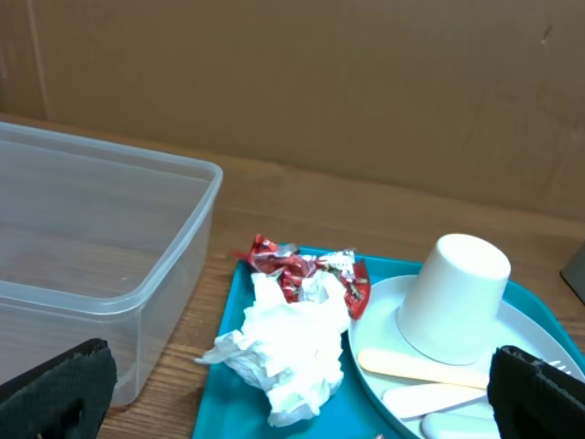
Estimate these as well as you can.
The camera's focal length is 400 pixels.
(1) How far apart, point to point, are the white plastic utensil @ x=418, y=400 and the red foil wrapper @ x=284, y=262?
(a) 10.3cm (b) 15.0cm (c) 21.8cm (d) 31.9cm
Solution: (b)
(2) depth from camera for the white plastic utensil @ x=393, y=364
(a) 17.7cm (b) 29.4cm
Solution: (b)
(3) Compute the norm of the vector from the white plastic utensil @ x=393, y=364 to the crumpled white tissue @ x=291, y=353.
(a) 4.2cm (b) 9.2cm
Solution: (b)
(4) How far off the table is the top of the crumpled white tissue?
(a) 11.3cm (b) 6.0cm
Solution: (b)
